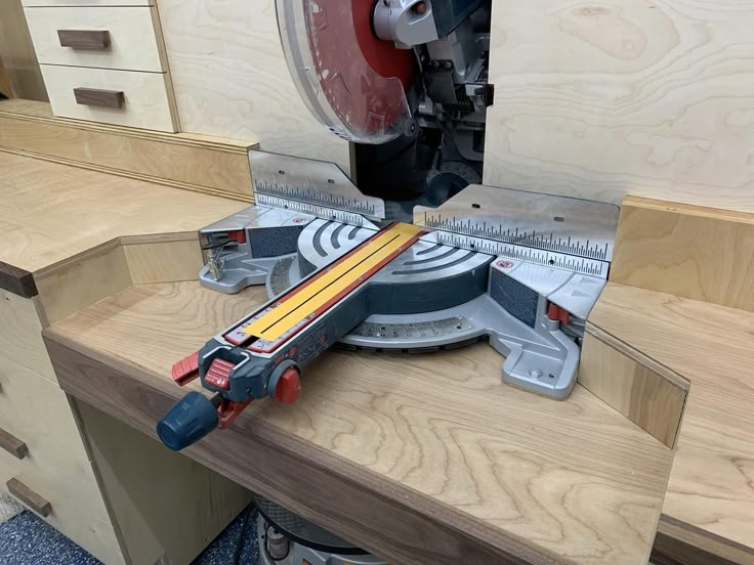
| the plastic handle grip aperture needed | 44 mm |
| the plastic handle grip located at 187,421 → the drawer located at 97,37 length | 845 mm |
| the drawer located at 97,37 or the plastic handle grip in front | the plastic handle grip |
